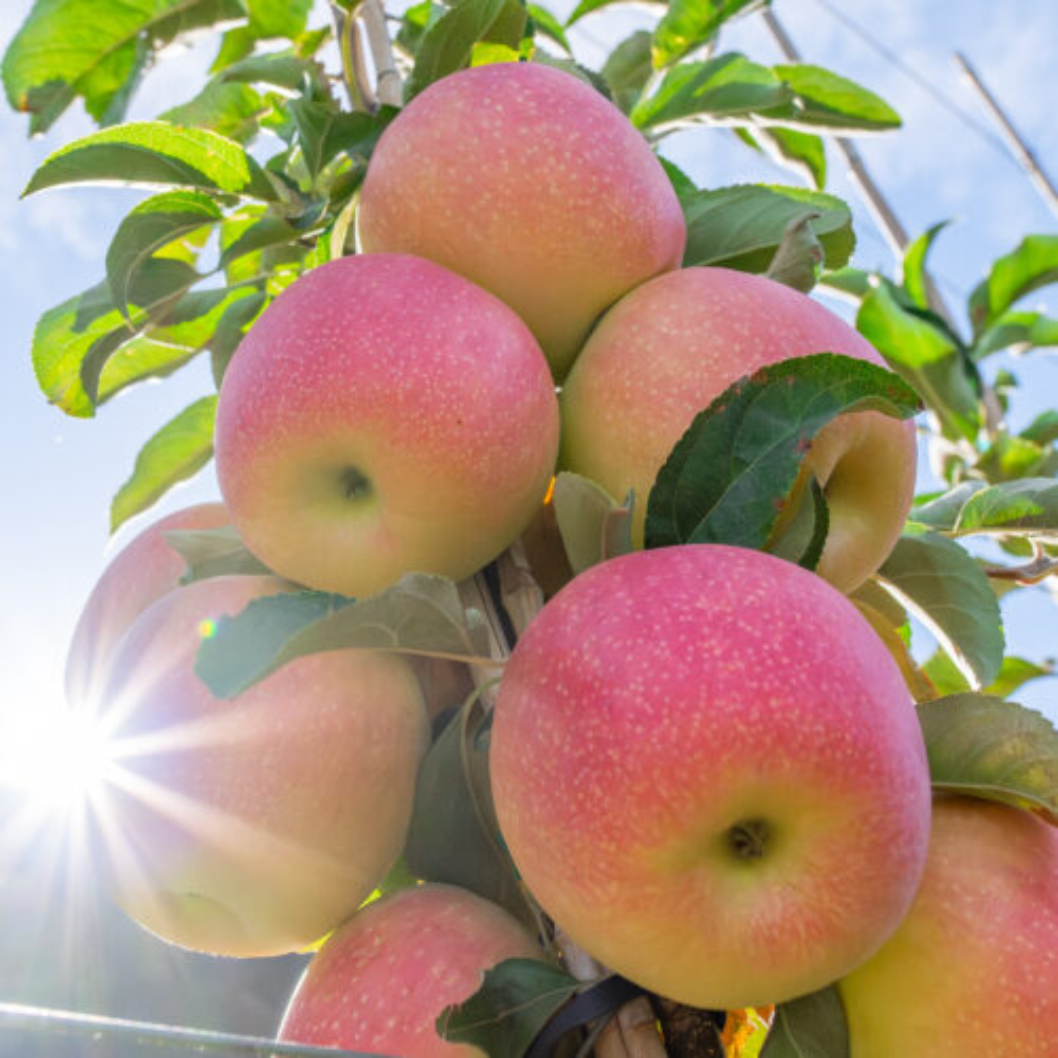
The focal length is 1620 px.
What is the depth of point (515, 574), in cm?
37.0
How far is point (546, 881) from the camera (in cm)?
29.4
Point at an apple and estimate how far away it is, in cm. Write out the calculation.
Pixel: (712, 773)
Endpoints: (589, 570), (830, 980)
Apparent span = √((830 − 589)² + (980 − 570)²) = 476 px
True span ≈ 8.5 cm
Distance from the camera = focal length × true span / apparent span = 1620 × 8.5 / 476 = 28.9 cm
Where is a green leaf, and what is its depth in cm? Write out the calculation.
Pixel: (341, 629)
Endpoints: (199, 652), (481, 614)
Apparent span = √((481 − 199)² + (652 − 614)²) = 285 px
True span ≈ 5.5 cm
Distance from the camera = focal length × true span / apparent span = 1620 × 5.5 / 285 = 31.3 cm
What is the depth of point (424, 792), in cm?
36.6
